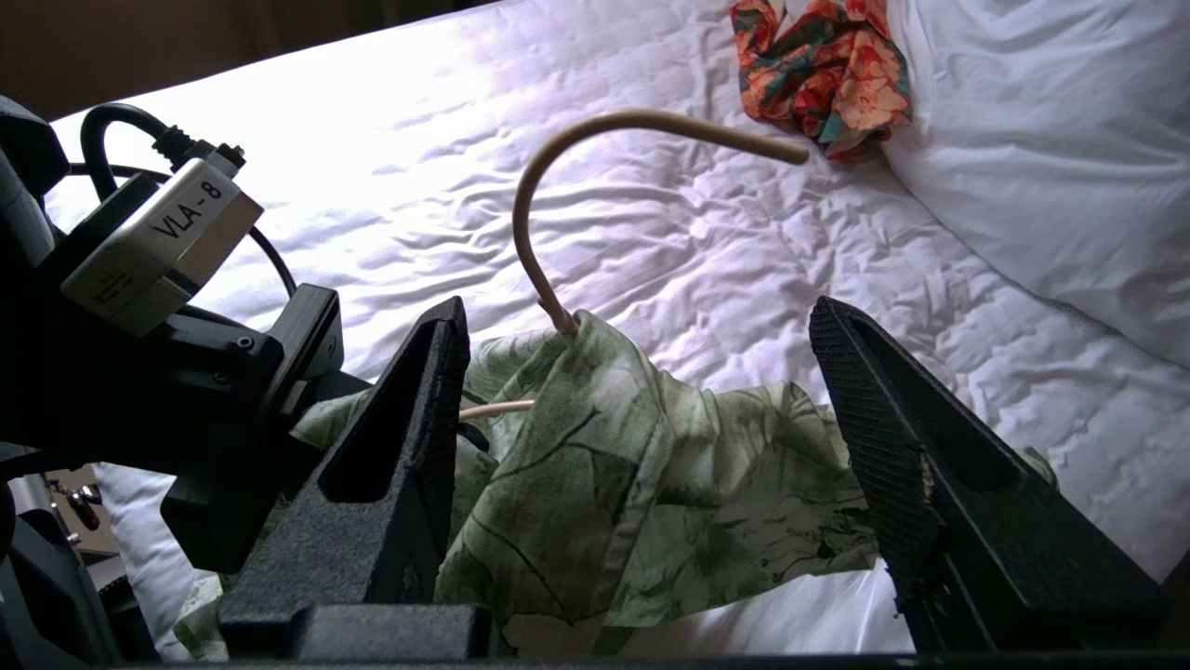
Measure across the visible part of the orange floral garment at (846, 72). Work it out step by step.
True size ≈ 23.7 cm
Endpoints: (740, 86), (905, 65)
Apparent size = √((905 − 740)² + (86 − 65)²) = 166 px
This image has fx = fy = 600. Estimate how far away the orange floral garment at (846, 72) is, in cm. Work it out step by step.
Depth = focal length × true size / apparent size = 600 × 23.7 / 166 = 85.7 cm
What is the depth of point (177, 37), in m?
1.474
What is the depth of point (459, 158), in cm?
79.0
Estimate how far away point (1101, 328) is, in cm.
80.2
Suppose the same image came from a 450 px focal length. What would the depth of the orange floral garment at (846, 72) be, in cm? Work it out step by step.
Depth = focal length × true size / apparent size = 450 × 23.7 / 166 = 64.2 cm
